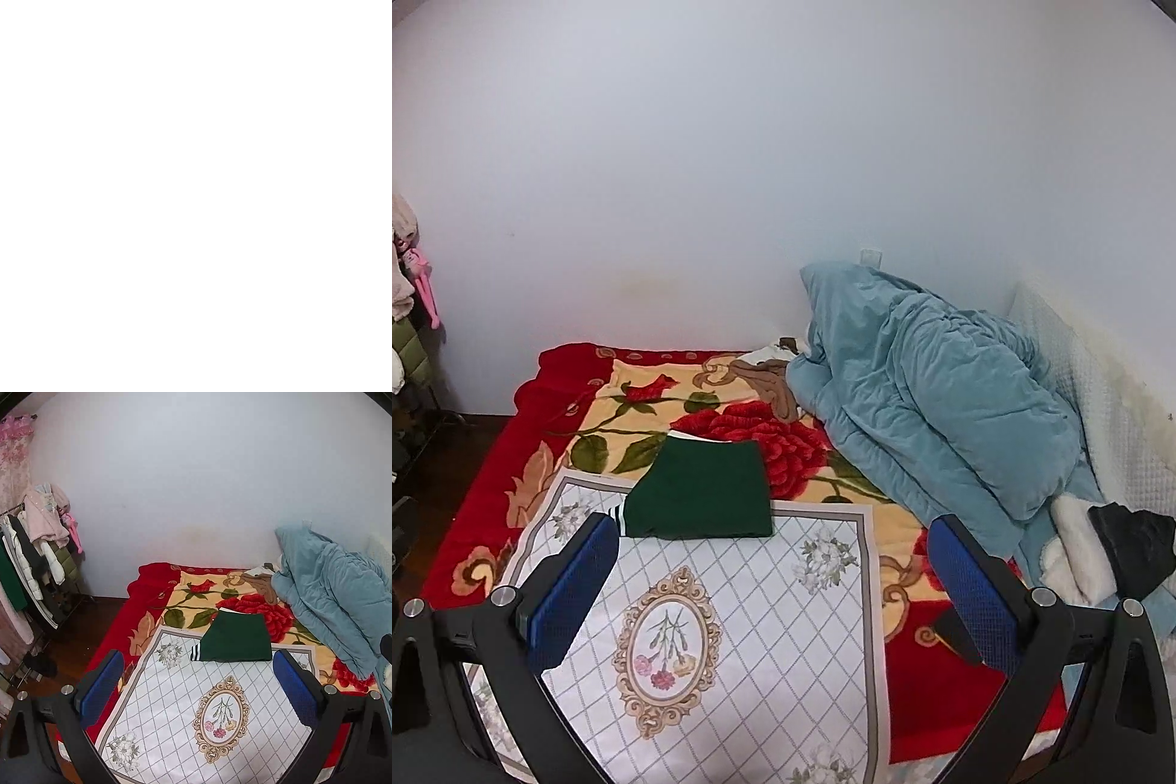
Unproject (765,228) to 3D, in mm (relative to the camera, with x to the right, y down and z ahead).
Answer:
(-54, -506, 1064)

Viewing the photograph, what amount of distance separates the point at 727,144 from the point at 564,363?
3.277ft

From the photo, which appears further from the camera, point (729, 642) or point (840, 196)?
point (840, 196)

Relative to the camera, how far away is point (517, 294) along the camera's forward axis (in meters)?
1.059

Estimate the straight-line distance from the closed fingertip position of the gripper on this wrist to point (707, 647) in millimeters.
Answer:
658

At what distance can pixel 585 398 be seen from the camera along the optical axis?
46.50 inches

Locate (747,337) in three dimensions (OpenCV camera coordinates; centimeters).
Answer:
(-12.6, -19.0, 127.9)

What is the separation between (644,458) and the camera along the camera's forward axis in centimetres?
99.4

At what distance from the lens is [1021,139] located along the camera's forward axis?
864 mm

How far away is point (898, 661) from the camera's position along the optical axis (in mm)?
574

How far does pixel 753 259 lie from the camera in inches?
44.19

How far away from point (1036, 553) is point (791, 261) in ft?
3.638

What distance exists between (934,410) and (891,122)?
85.8 centimetres

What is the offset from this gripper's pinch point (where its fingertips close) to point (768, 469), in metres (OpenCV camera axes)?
(-0.039, 0.164, 0.861)

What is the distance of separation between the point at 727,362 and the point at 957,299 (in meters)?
0.892

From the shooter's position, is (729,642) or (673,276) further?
(673,276)

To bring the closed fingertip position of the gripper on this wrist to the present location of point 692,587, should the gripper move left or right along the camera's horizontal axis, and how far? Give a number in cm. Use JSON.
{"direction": "left", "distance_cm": 19.1}

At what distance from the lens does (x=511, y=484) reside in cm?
85.0

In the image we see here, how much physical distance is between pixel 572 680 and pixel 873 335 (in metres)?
1.114

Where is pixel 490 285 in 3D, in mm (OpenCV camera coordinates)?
(-1079, -411, 1013)

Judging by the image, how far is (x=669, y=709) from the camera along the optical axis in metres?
0.467

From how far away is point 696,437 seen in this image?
1.070 meters

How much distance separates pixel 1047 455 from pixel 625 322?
4.310ft

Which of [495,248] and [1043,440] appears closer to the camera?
[1043,440]

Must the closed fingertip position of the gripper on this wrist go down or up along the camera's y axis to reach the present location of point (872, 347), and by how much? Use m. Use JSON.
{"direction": "up", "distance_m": 0.166}
